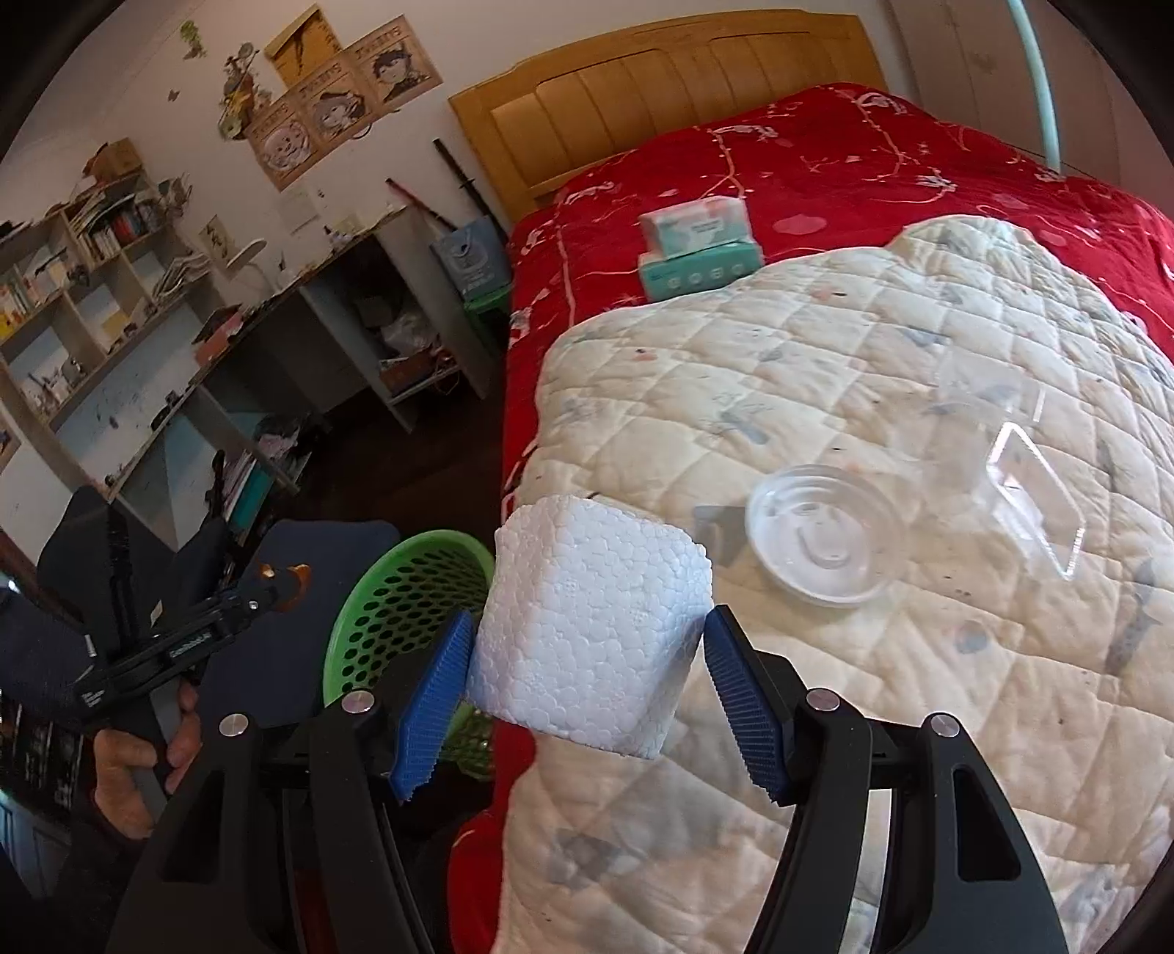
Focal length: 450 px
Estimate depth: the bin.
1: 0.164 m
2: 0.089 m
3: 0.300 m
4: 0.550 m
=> 4
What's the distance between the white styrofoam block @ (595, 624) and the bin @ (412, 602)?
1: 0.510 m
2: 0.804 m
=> 1
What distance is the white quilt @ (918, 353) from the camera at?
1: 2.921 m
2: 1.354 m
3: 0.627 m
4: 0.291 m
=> 4
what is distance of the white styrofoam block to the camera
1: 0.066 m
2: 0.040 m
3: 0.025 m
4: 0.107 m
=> 4
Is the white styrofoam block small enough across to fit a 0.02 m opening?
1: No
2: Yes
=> 1
